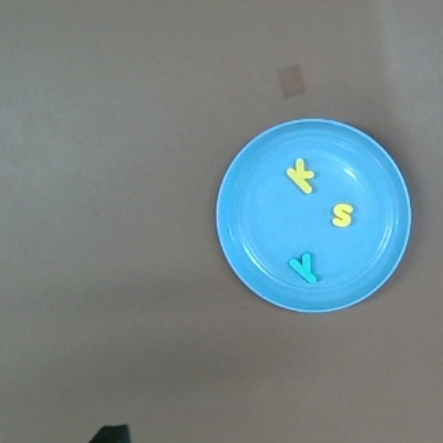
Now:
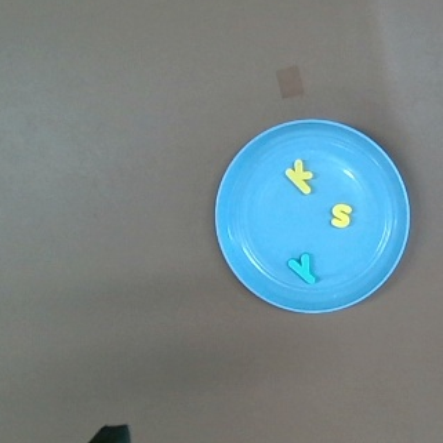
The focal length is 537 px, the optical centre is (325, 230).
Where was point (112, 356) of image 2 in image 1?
[113, 355]
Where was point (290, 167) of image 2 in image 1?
[291, 167]
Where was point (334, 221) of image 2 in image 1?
[335, 220]
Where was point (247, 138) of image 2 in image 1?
[249, 137]
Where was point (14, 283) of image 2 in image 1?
[15, 282]
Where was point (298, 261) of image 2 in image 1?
[299, 260]
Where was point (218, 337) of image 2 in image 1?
[219, 336]
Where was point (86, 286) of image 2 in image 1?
[87, 285]
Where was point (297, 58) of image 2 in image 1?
[298, 57]
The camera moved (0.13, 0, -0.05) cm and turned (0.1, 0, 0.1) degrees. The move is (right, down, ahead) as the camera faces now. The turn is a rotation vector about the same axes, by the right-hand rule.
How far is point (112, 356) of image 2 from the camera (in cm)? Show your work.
Same point in image 1: (113, 355)
Lens distortion: small
Without the rotation = (113, 355) rotated by (-0.1, 0, -0.1) degrees = (113, 356)
Parallax in x = 113 - 112 = 1 px, too small to triangulate
Depth by eye ≈ 59.0 cm
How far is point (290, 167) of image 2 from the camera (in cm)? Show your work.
Same point in image 1: (291, 167)
Lens distortion: small
Without the rotation = (291, 167) rotated by (-0.1, 0, -0.1) degrees = (291, 168)
Parallax in x = 291 - 290 = 1 px, too small to triangulate
Depth by eye ≈ 55.4 cm
